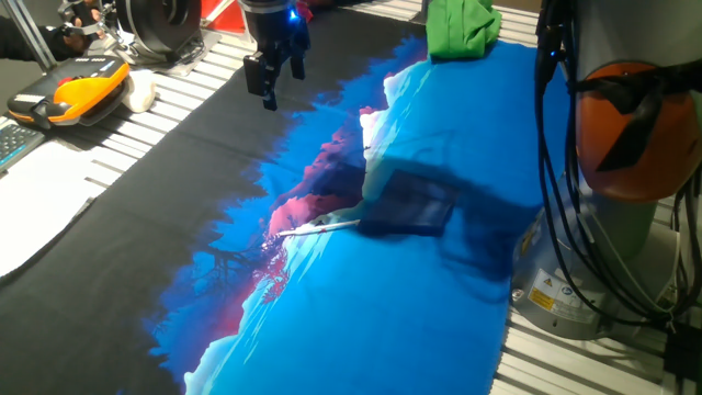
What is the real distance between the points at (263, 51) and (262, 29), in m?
0.037
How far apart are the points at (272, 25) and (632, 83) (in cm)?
45.6
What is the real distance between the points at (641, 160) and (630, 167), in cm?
1.1
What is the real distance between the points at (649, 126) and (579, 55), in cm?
9.7
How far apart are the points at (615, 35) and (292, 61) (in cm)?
51.1
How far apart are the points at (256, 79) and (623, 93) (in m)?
0.477
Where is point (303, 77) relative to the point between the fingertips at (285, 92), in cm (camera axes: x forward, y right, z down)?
1.9, 2.7, -3.0
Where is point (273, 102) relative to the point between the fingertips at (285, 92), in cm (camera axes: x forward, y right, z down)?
-4.4, -1.3, 2.5
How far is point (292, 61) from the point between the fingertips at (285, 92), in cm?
5.3
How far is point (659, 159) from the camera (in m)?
0.469
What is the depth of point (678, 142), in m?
0.460
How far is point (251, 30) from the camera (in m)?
0.719
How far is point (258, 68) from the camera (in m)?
0.716
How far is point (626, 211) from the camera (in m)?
0.511
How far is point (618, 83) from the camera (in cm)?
46.8
